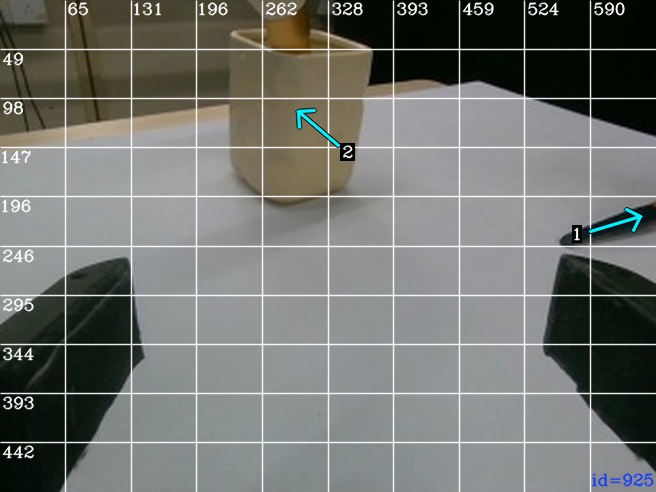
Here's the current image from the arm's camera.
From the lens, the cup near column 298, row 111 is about 289 millimetres away.
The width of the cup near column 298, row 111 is 96 millimetres.
